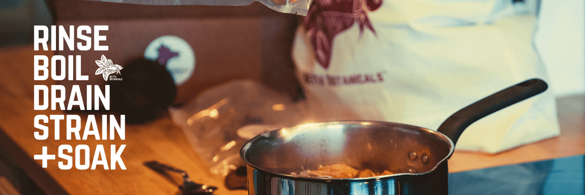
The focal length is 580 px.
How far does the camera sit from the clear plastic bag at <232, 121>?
~69.4 centimeters
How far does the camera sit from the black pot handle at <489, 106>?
~47.7 centimeters
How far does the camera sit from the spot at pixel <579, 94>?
~81.2 centimeters
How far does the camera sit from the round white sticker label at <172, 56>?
~75.4 centimeters
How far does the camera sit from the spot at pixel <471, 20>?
~57.3 centimeters
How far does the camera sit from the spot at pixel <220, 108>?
~73.0 centimeters
